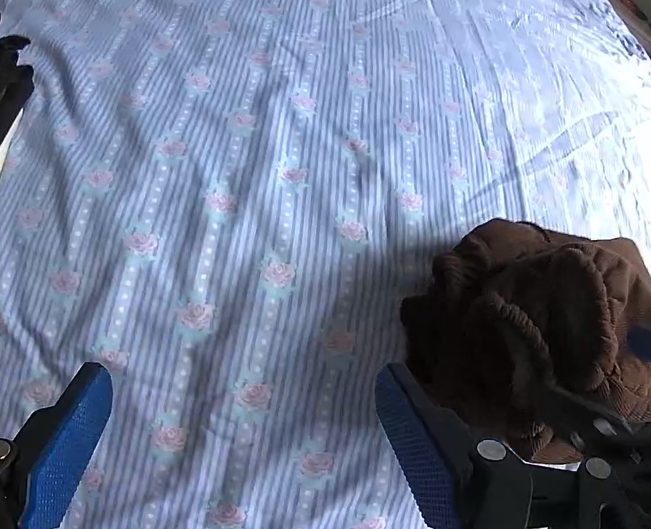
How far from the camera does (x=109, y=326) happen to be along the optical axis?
0.252 m

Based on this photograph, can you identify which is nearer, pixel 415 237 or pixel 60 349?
pixel 60 349

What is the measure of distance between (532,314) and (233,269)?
20.5 cm

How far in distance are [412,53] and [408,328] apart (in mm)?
320

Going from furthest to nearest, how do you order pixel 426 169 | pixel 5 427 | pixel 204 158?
1. pixel 426 169
2. pixel 204 158
3. pixel 5 427

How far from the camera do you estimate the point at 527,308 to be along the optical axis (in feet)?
0.765

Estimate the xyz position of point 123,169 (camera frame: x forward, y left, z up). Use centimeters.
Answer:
(29.3, 15.9, 7.7)

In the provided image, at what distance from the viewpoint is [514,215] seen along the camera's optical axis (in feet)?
1.233

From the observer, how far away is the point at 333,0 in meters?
0.440

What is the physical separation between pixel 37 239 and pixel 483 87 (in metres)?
0.496

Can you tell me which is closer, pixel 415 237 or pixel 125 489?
pixel 125 489

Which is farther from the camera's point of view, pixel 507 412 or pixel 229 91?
pixel 229 91

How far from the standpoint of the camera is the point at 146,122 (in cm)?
31.4

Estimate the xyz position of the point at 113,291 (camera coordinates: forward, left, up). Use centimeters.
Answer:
(26.0, 14.7, -1.9)

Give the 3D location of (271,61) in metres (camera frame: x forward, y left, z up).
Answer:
(0.374, 0.047, 0.204)

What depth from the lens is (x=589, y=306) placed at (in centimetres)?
21.0

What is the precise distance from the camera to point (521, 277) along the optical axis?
24.4 centimetres

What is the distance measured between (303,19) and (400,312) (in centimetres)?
34.0

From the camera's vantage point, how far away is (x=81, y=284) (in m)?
0.256

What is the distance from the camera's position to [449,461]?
0.252ft

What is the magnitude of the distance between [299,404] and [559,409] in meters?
0.171

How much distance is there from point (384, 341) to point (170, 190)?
0.198 meters

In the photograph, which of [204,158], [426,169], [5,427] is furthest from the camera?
[426,169]
